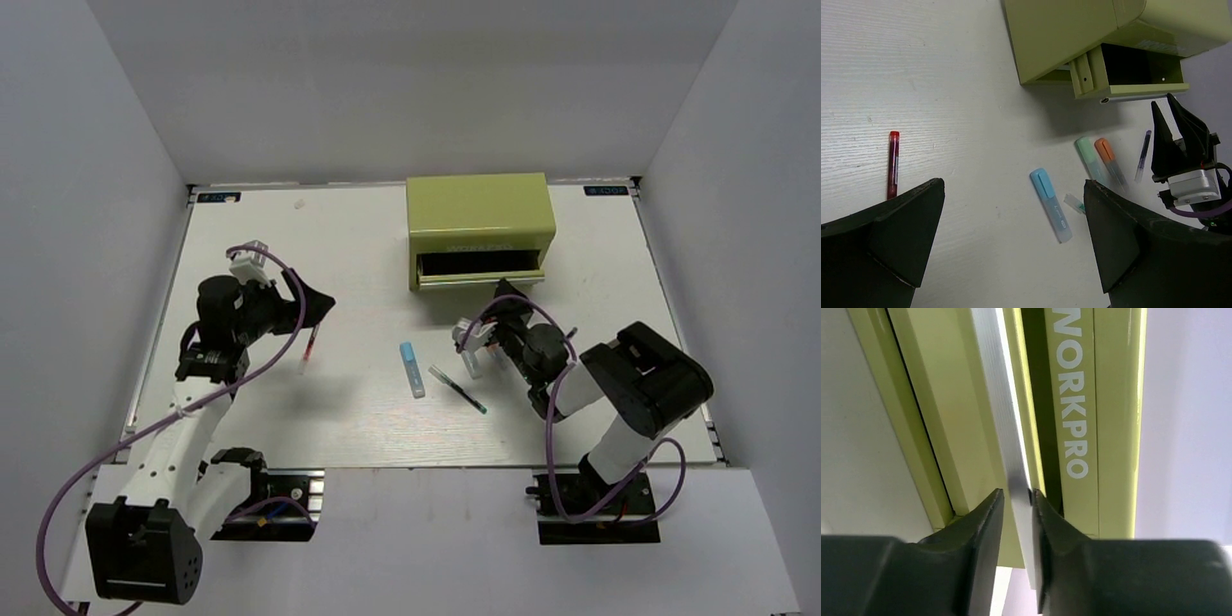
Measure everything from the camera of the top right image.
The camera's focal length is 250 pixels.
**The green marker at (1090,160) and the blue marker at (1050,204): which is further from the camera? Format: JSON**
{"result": "green marker"}

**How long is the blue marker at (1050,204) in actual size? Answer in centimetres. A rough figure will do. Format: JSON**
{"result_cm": 12}

